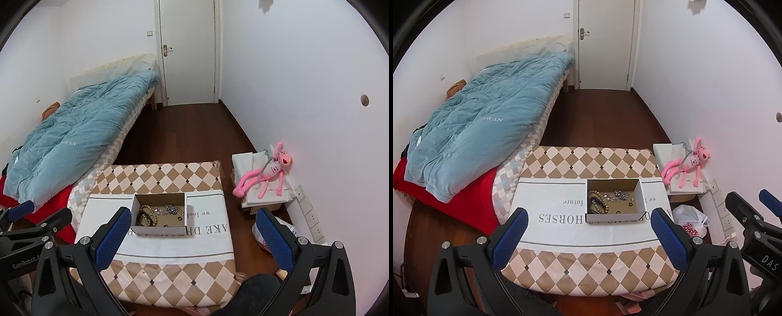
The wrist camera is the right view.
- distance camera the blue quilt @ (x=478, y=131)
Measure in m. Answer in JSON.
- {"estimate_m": 0.463}
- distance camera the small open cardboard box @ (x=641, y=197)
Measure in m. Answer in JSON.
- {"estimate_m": 0.443}
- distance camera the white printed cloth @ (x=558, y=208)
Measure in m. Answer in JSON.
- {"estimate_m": 0.472}
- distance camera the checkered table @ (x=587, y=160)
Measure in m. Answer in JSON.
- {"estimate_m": 0.614}
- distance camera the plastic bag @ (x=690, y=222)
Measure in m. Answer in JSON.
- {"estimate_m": 0.688}
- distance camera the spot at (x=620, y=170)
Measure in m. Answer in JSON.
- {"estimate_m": 0.583}
